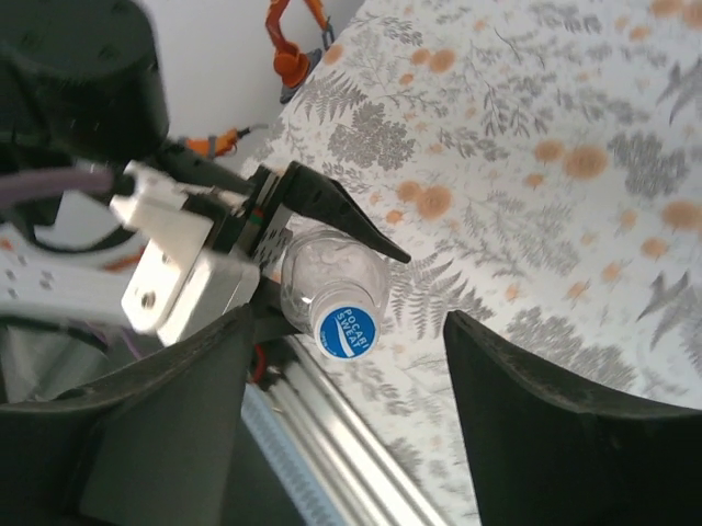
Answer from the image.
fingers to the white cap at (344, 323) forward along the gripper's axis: 1.9 cm
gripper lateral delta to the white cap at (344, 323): 0.2 cm to the left
